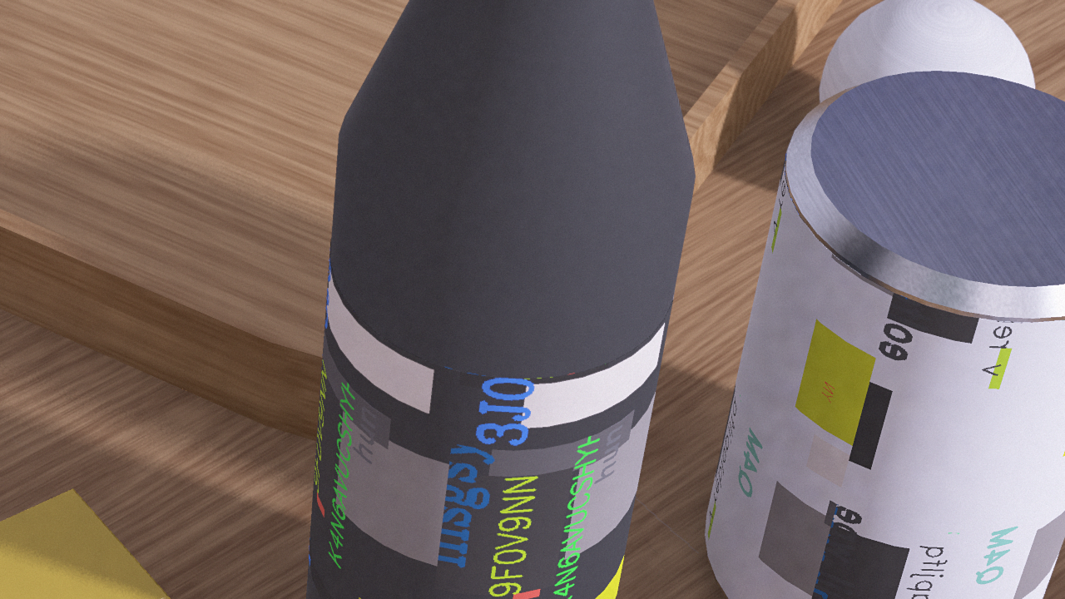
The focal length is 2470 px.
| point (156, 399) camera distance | 55.8 centimeters. |
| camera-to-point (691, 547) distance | 54.1 centimeters. |
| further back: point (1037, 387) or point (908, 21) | Point (908, 21). |
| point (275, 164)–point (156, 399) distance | 8.8 centimeters. |
